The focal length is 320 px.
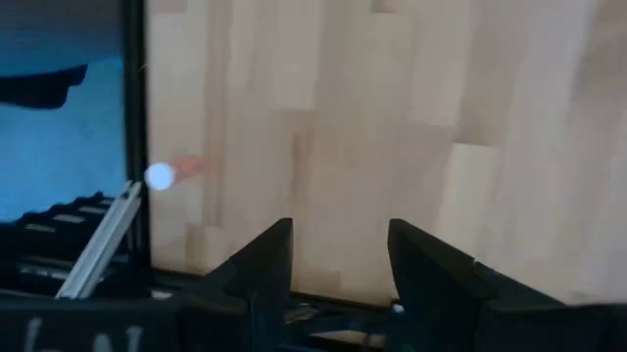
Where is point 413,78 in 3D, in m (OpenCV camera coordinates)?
(0.095, -0.090, 0.304)

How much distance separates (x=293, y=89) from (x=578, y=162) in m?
0.283

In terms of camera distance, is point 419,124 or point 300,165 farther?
point 300,165

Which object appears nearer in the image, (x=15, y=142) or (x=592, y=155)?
(x=592, y=155)

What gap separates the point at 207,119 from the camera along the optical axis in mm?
348

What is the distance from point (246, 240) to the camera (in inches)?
14.54

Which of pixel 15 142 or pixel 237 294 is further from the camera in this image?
pixel 15 142

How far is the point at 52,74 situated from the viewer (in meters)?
0.369

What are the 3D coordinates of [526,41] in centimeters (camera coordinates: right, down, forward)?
(19.1, -11.8, 28.2)

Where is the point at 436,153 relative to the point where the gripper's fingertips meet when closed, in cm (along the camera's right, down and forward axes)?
(11.0, -3.8, 20.5)

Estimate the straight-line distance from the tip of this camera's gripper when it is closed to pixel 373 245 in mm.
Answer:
250

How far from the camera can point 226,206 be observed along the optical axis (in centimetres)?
36.5

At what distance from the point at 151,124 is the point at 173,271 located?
0.183 m

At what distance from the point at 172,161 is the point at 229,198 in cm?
7.9

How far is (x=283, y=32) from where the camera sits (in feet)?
1.034

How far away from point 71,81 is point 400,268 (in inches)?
17.10

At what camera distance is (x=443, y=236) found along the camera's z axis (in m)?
0.330

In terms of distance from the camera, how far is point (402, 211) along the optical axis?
0.332m

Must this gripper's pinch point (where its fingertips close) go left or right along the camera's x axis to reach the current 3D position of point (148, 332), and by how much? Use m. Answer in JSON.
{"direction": "left", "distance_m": 0.029}

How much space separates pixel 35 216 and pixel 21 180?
5.1 cm

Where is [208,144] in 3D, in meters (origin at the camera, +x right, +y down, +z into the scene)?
(-0.119, -0.031, 0.353)

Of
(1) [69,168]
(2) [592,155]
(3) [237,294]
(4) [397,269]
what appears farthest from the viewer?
(1) [69,168]

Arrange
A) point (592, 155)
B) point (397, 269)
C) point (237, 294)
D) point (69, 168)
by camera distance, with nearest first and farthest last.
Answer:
point (237, 294) < point (397, 269) < point (592, 155) < point (69, 168)

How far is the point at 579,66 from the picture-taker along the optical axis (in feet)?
0.917

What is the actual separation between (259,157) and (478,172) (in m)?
0.226

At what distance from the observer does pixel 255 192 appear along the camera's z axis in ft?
1.166

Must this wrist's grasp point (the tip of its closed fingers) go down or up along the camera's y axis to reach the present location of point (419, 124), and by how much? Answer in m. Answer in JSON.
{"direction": "up", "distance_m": 0.065}
